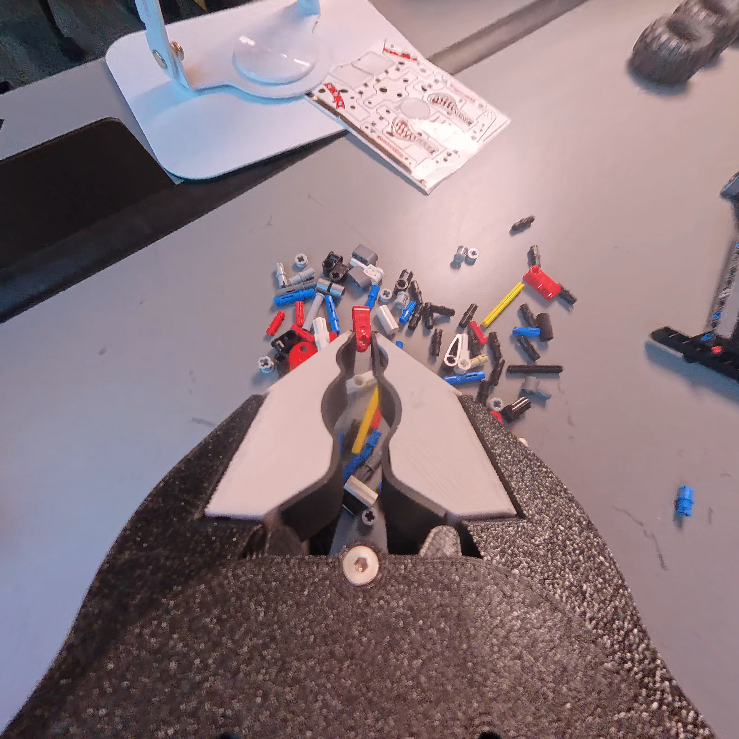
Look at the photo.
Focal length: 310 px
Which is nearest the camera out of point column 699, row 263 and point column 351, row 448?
point column 351, row 448
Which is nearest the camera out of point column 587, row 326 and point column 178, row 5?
point column 587, row 326
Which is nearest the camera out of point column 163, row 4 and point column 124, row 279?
point column 124, row 279
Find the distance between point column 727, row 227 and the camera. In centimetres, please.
22.3
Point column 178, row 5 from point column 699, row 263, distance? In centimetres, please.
203.0
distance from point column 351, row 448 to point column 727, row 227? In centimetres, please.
30.9
